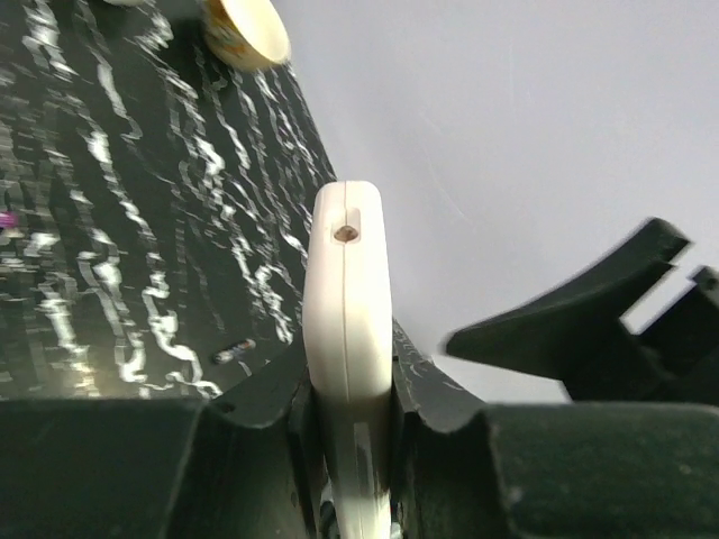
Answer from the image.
Could you estimate how far the spot at (196, 64) is from the camera? Measure in centimetres. A rough figure will do. Say it as you would aloud. Answer: fifty centimetres
Which object, the spot at (6, 390) or the spot at (284, 508), has more distance to the camera? Answer: the spot at (6, 390)
How far is it from the spot at (196, 64) over to the spot at (284, 508)? Measure in centimetres. A rough figure will do. Say it as you would aloud. Answer: fifty-four centimetres
Between the spot at (611, 337) and the spot at (111, 152), which is further from where the shot was taken? Answer: the spot at (111, 152)
